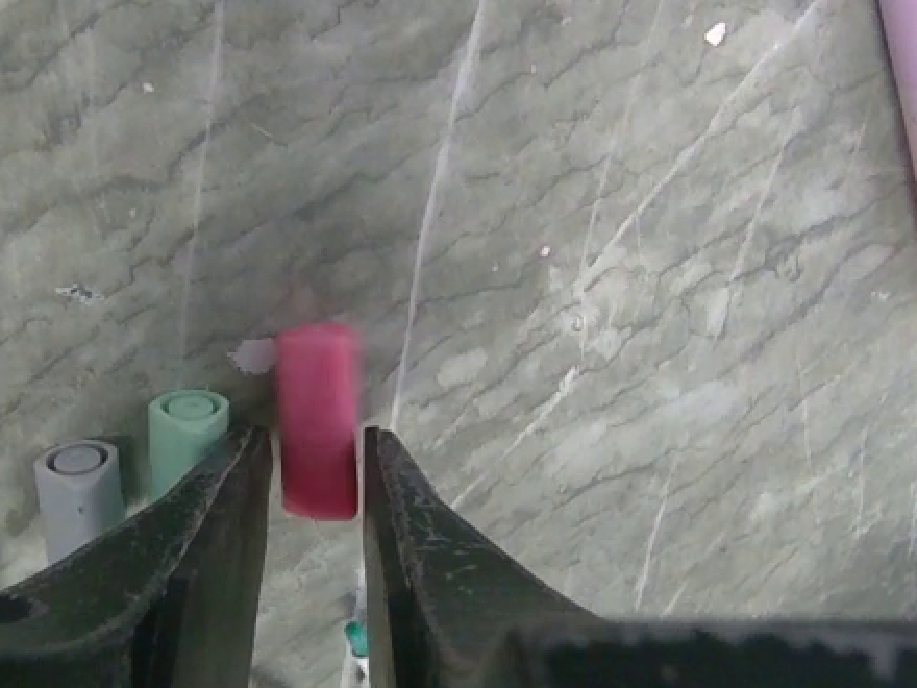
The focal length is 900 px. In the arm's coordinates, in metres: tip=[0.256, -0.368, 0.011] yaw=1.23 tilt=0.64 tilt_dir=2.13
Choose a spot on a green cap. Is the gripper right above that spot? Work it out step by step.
Green cap: at (188, 413)
Going straight down, the gripper lands at: (313, 442)
Gap right in the image: about -0.020 m
Gap up in the image: about 0.010 m
Image right, in the arm's axes = (cos(yaw), sin(yaw)) = (cos(1.23), sin(1.23)) = (0.334, 0.942)
Image up, in the arm's axes = (-sin(yaw), cos(yaw)) = (-0.942, 0.334)
Move = gap right * image right + gap up * image up = -0.020 * (0.334, 0.942) + 0.010 * (-0.942, 0.334) = (-0.016, -0.015) m
Goal = tip + move = (0.256, -0.368) + (-0.016, -0.015) = (0.240, -0.383) m
Distance to move = sqrt((-0.016)^2 + (-0.015)^2) = 0.022 m
Lined up (within 0.02 m)? 0.022 >= 0.02, so no
